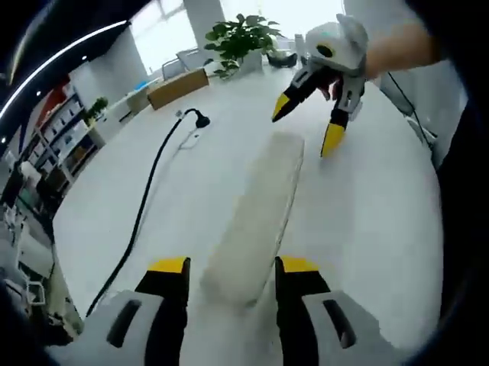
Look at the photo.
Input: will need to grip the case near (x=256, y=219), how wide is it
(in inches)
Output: 2.4 inches.
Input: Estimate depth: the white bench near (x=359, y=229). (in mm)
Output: 148 millimeters.
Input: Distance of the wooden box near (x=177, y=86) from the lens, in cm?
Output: 60.8 centimeters.
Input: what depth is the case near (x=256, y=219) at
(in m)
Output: 0.177 meters.
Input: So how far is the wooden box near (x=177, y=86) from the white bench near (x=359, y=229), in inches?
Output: 31.6 inches.
